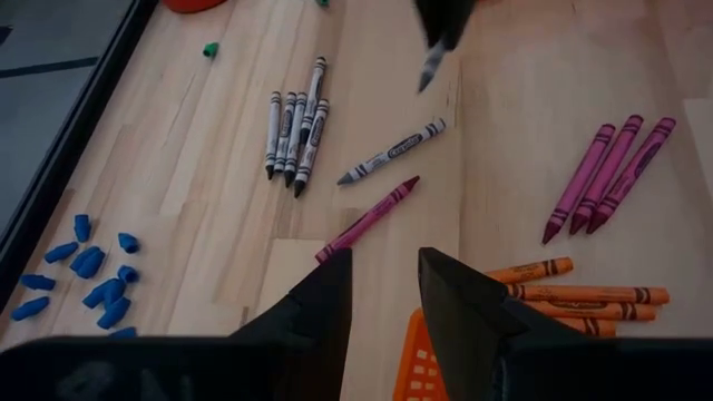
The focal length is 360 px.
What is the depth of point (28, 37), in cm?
242.6
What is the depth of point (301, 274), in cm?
25.3
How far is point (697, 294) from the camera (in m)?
0.187
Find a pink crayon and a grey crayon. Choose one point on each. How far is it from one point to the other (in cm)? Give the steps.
Pink crayon: at (372, 216), depth ≈ 25.0 cm
Grey crayon: at (435, 128), depth ≈ 26.7 cm
Difference in the image plane ≈ 8.0 cm
Depth difference = 26.7 - 25.0 = 1.7 cm
Total distance = sqrt(difference in the image plane^2 + depth difference^2) = sqrt(8.0^2 + 1.7^2) = 8.2 cm
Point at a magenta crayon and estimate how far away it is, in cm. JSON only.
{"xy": [603, 138], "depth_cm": 22.8}
